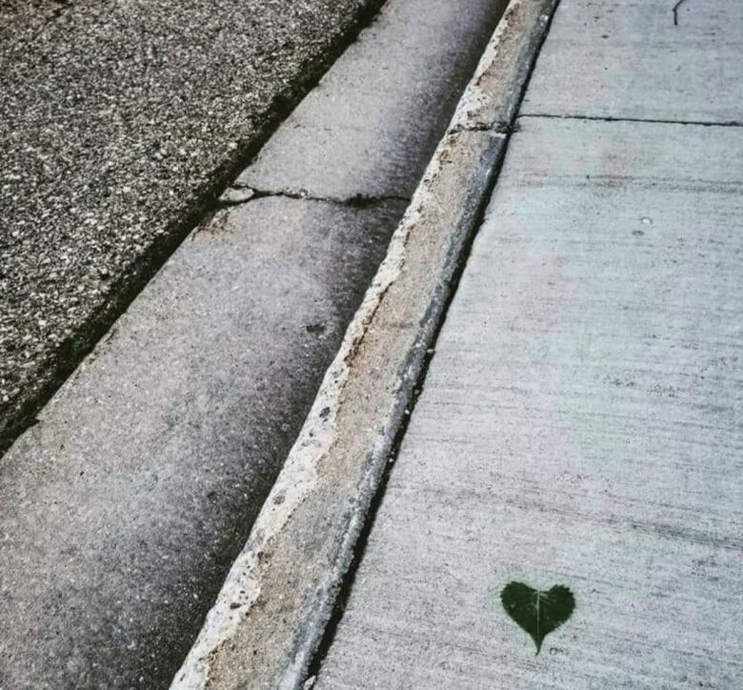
The real width of the heart-shaped leaf located at (537, 608) is roughly 75 mm.
